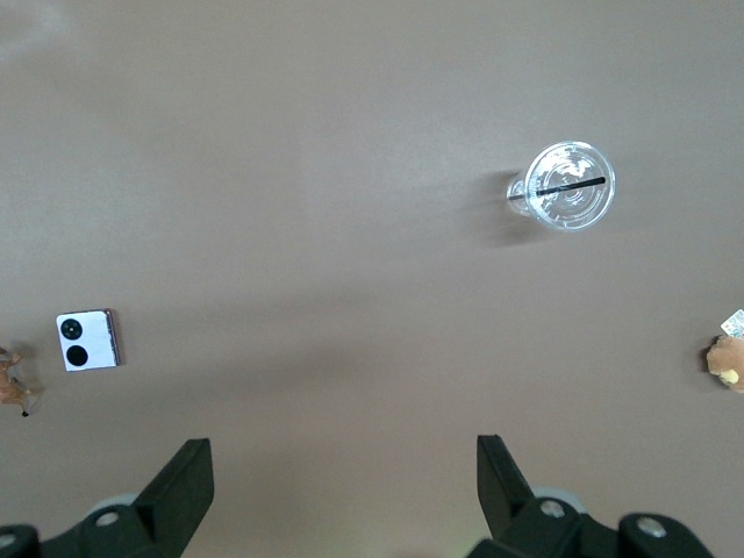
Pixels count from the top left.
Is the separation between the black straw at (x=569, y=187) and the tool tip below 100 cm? yes
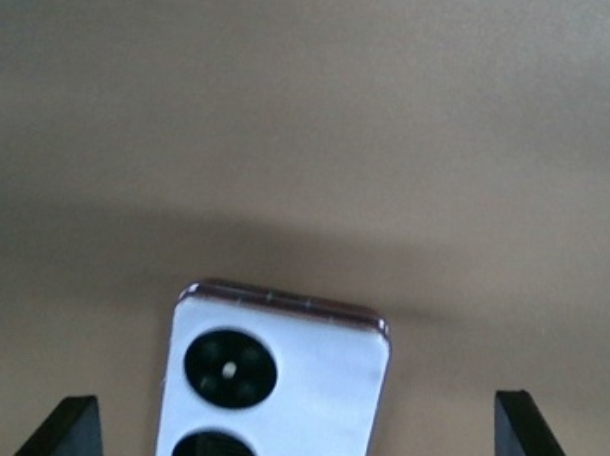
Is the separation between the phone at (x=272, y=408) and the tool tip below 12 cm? yes
